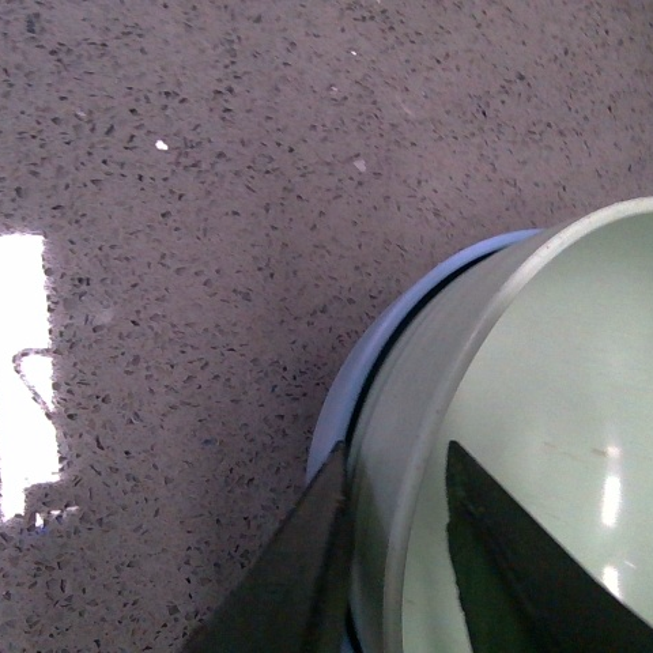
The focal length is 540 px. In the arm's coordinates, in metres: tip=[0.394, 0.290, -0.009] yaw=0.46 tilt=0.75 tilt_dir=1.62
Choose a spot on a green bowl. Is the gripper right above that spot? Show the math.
Green bowl: at (612, 410)
Going straight down, the gripper lands at: (383, 454)
Offset right in the image ≈ 0.096 m
Offset up in the image ≈ 0.011 m
Image right, in the arm's axes = (cos(yaw), sin(yaw)) = (cos(0.46), sin(0.46)) = (0.896, 0.444)
Image up, in the arm's axes = (-sin(yaw), cos(yaw)) = (-0.444, 0.896)
Move = offset right × image right + offset up × image up = 0.096 × (0.896, 0.444) + 0.011 × (-0.444, 0.896) = (0.081, 0.052) m
Goal = tip + move = (0.394, 0.290) + (0.081, 0.052) = (0.475, 0.342) m
Length of the move = √(0.081² + 0.052²) = 0.096 m
Lined up (within 0.02 m)? 0.096 ≥ 0.02, so no
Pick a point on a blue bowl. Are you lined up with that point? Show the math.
Blue bowl: at (367, 369)
Going straight down, the gripper lands at: (383, 454)
Offset right in the image ≈ 0.000 m
Offset up in the image ≈ 0.017 m
Image right, in the arm's axes = (cos(yaw), sin(yaw)) = (cos(0.46), sin(0.46)) = (0.896, 0.444)
Image up, in the arm's axes = (-sin(yaw), cos(yaw)) = (-0.444, 0.896)
Move = offset right × image right + offset up × image up = 0.000 × (0.896, 0.444) + 0.017 × (-0.444, 0.896) = (-0.008, 0.015) m
Goal = tip + move = (0.394, 0.290) + (-0.008, 0.015) = (0.386, 0.305) m
Length of the move = √((-0.008)² + 0.015²) = 0.017 m
Lined up (within 0.02 m)? 0.017 < 0.02, so yes
